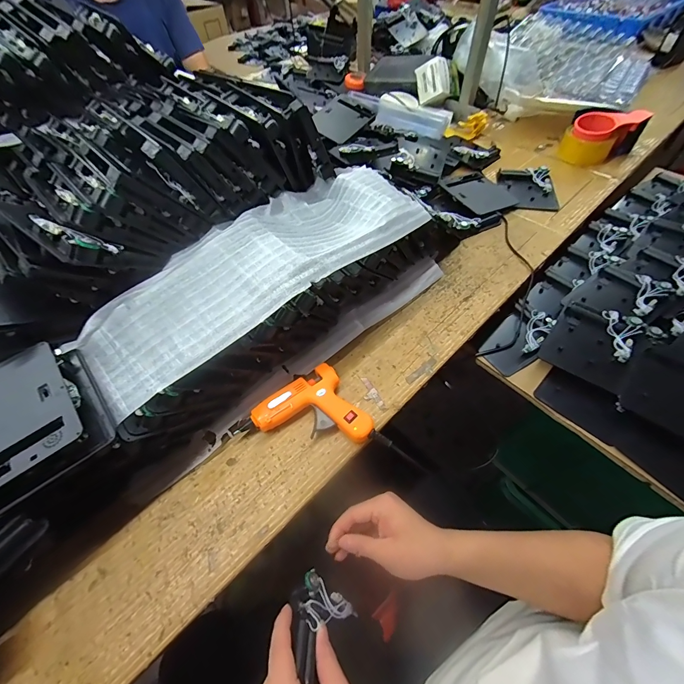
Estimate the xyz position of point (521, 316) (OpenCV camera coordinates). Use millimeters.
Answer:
(303, -41, 557)

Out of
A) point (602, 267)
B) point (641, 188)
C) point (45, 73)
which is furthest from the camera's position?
point (641, 188)

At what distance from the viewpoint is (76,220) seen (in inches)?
13.33

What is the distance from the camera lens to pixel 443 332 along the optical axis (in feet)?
1.63

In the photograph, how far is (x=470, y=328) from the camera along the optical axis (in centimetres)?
49.8

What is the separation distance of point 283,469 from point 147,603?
0.570 ft

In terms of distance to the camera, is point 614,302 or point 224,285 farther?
point 614,302

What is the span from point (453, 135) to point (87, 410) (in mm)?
983

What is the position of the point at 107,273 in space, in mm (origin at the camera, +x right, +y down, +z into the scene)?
(-269, -78, 381)

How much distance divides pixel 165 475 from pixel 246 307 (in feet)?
0.74

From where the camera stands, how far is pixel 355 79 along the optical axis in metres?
1.05

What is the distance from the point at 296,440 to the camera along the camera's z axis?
407 mm

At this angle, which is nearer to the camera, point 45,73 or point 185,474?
point 185,474

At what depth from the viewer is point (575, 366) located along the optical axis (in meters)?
0.48

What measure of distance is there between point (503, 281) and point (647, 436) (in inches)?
11.30

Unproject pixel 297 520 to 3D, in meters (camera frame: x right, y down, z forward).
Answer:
(-0.142, 0.564, 1.026)

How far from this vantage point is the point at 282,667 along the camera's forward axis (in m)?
0.26

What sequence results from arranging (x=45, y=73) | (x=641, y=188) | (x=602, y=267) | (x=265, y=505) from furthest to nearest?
(x=641, y=188)
(x=602, y=267)
(x=45, y=73)
(x=265, y=505)

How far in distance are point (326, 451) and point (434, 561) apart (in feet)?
0.52

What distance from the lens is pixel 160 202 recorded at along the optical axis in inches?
15.04

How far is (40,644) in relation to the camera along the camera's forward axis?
30.4 centimetres

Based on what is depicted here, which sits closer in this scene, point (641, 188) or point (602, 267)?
point (602, 267)

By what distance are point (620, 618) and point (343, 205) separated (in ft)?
1.64
